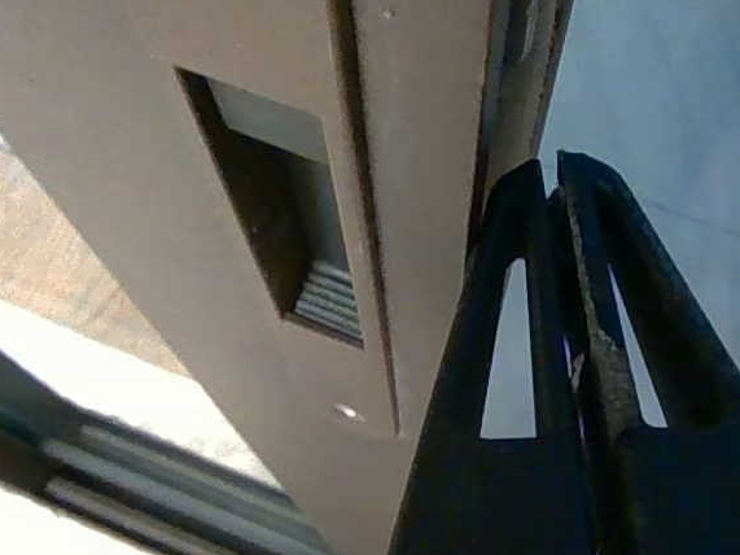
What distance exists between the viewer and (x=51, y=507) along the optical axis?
4.044ft

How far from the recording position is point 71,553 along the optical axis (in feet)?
3.966

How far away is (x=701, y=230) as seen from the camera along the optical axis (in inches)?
52.91

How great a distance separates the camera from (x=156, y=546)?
3.926 feet
